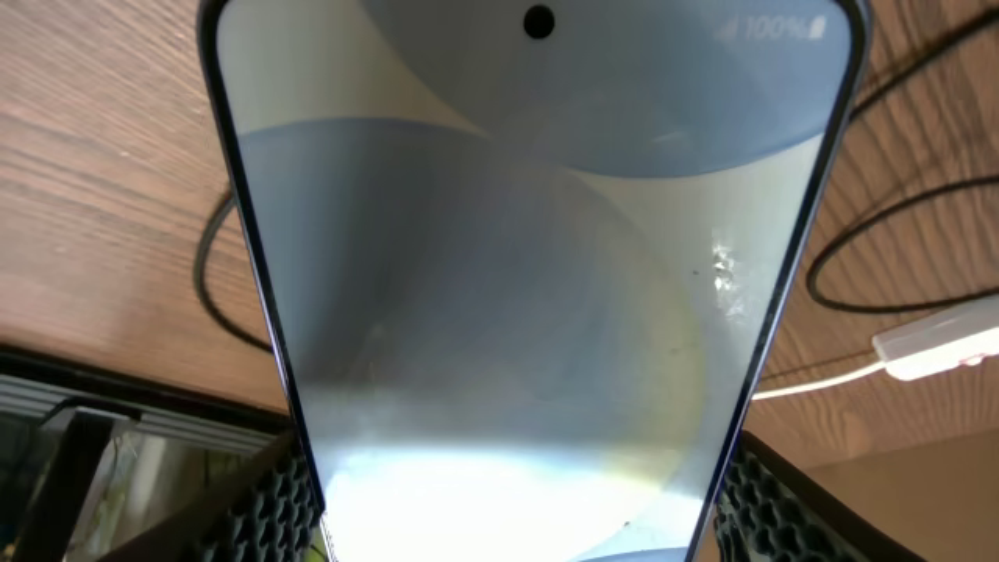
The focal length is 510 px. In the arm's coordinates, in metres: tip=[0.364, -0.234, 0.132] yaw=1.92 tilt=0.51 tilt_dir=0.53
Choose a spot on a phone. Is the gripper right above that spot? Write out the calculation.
Phone: at (528, 169)
Spot straight below the gripper: (495, 461)
Error right in the picture ~ 0.006 m
Error up in the picture ~ 0.055 m
Picture right, in the arm's axes = (cos(yaw), sin(yaw)) = (cos(1.92), sin(1.92)) = (-0.342, 0.940)
Picture up, in the arm's axes = (-sin(yaw), cos(yaw)) = (-0.940, -0.342)
Move = error right * picture right + error up * picture up = 0.006 * (-0.342, 0.940) + 0.055 * (-0.940, -0.342) = (-0.054, -0.013) m
New position = tip + move = (0.364, -0.234) + (-0.054, -0.013) = (0.310, -0.247) m
Length of the move = sqrt((-0.054)**2 + (-0.013)**2) = 0.056 m
Lined up (within 0.02 m)? 0.056 >= 0.02, so no
